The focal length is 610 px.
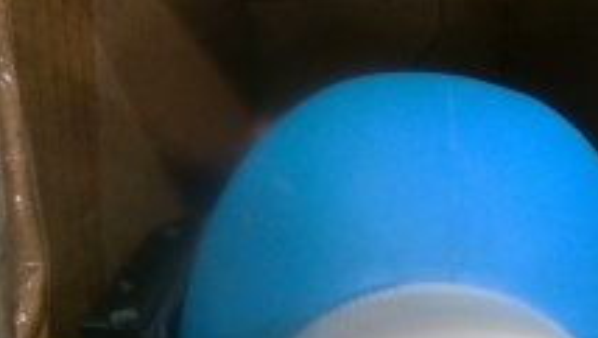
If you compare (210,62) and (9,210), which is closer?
(9,210)

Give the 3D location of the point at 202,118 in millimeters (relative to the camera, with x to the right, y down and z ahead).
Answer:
(-23, -12, 148)

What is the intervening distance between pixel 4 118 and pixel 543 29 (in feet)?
0.504

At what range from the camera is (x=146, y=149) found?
10.0 cm

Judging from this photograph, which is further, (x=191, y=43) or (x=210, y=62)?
(x=210, y=62)

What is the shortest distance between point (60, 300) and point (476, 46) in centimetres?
18.6

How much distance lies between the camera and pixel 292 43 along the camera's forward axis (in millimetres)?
227

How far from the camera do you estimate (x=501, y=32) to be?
0.219 metres

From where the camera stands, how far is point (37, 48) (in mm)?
77

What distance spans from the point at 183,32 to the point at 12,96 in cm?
6.7

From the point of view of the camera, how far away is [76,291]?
74mm

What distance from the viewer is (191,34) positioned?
0.137 metres

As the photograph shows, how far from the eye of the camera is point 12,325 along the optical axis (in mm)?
65

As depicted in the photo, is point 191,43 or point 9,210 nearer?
point 9,210

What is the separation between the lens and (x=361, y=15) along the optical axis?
0.736ft

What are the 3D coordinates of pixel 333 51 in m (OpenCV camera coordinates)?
(0.013, -0.043, 0.226)

